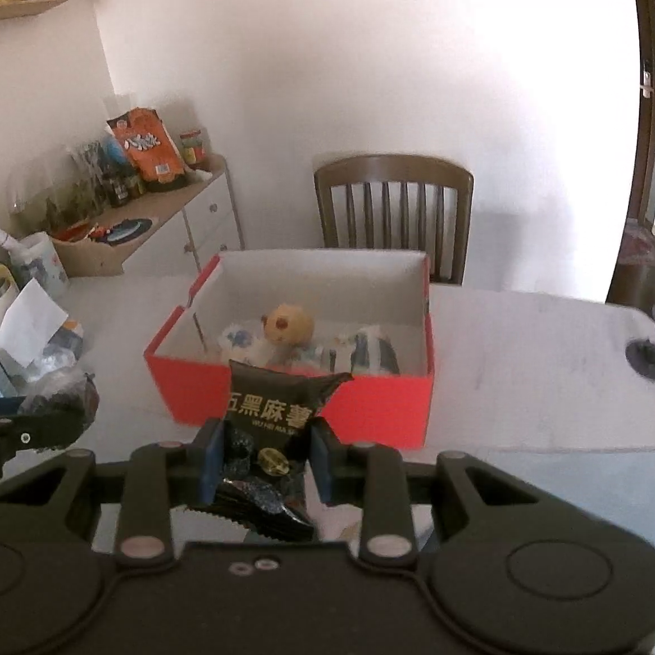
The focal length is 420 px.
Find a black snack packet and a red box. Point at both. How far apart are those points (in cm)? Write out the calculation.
Black snack packet: at (272, 407), depth: about 14.4 cm
Red box: at (350, 288), depth: about 53.0 cm
Gap across the image: about 13.1 cm
Depth gap = 53.0 - 14.4 = 38.6 cm
Distance = sqrt(gap across the image^2 + depth gap^2) = sqrt(13.1^2 + 38.6^2) = 40.8 cm
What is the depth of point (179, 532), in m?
0.36
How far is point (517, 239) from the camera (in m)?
1.10
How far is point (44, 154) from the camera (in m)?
0.90
